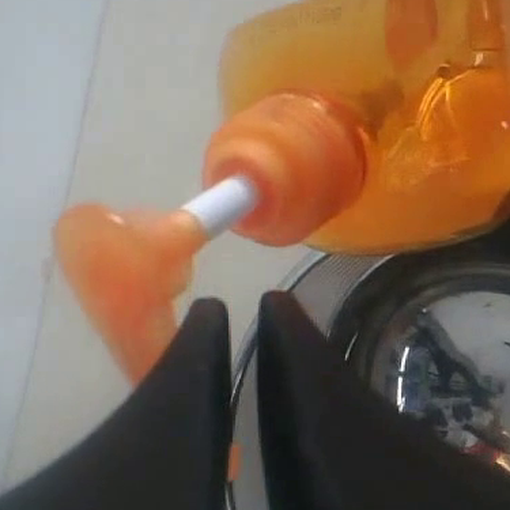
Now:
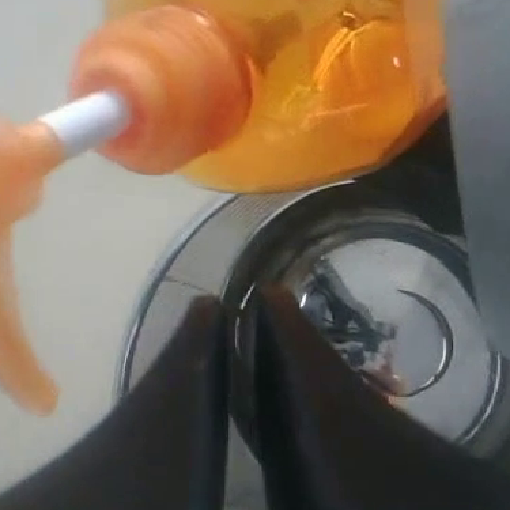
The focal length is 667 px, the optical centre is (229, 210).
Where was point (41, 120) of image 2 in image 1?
[185, 208]
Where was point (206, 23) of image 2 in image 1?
[320, 106]
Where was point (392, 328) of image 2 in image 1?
[500, 382]
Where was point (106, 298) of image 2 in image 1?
hidden
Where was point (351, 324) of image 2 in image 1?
[455, 377]
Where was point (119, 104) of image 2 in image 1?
[249, 187]
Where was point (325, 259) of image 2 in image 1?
[427, 311]
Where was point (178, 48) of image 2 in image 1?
[298, 132]
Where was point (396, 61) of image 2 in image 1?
[499, 128]
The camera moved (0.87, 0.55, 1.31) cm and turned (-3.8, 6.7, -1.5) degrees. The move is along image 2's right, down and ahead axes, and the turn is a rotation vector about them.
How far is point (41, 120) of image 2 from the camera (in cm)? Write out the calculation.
Same point in image 1: (185, 208)
Lens distortion: small
Corrected for the turn = (185, 208) rotated by (3.8, -6.7, 1.5) degrees = (106, 161)
Disparity in x = 106 − 41 = 65 px
Pixels from centre = 106 − 229 = -123 px
Depth = (focal length × move right − pixels from centre × move ahead) ÷ disparity = (667 × 0.87 − (-123) × 1.31) ÷ 65 = (580.29 − (-161.13)) ÷ 65 = 741.42 ÷ 65 = 11.4 cm
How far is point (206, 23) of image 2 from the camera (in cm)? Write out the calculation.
Same point in image 1: (320, 106)
Lens distortion: small
Corrected for the turn = (320, 106) rotated by (3.8, -6.7, 1.5) degrees = (245, 63)
Disparity in y = 63 − 23 = 40 px
Pixels from centre = 63 − 210 = -147 px
Depth = (focal length × move down − pixels from centre × move ahead) ÷ disparity = (667 × 0.55 − (-147) × 1.31) ÷ 40 = (366.85 − (-192.57)) ÷ 40 = 559.42 ÷ 40 = 14.0 cm
